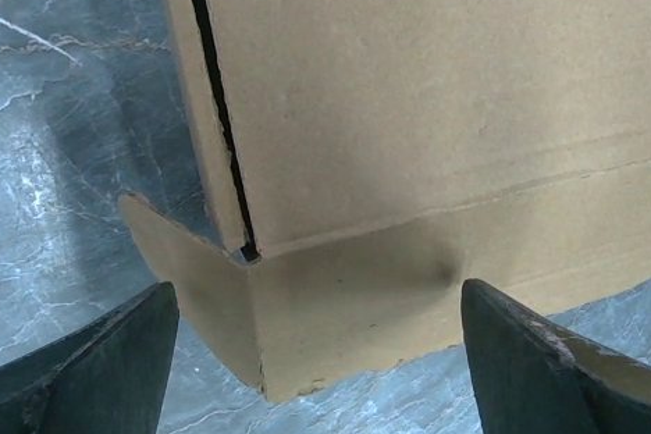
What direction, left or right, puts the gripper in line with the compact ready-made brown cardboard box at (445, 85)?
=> From what I can see, right.
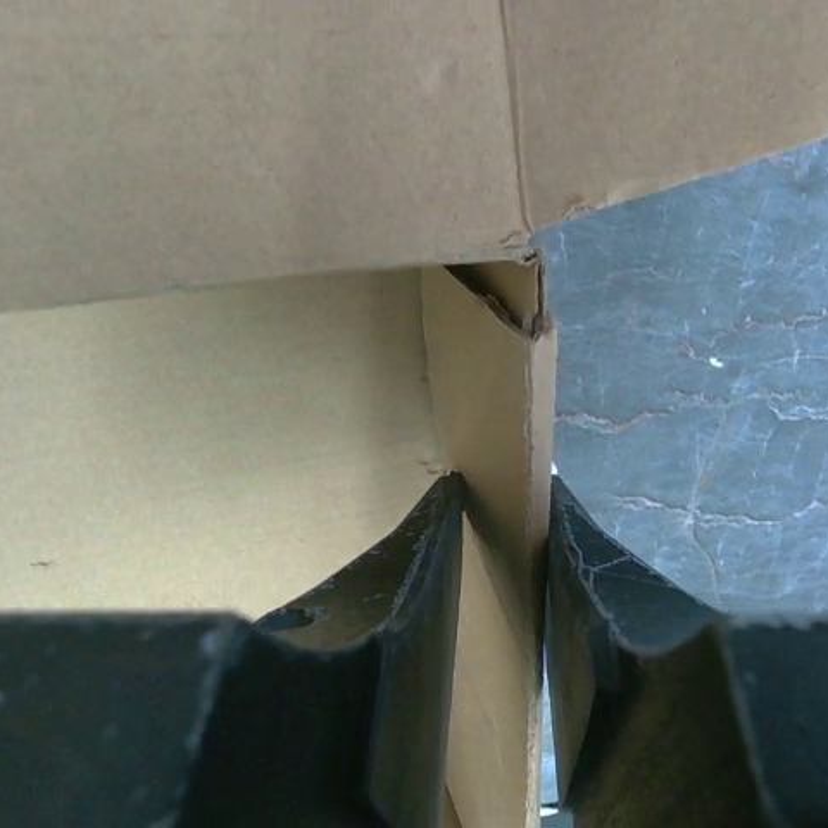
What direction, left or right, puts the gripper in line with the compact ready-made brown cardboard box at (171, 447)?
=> From what I can see, left.
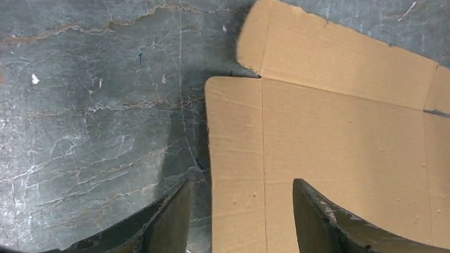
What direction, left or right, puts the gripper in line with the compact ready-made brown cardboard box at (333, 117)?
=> From what I can see, right.
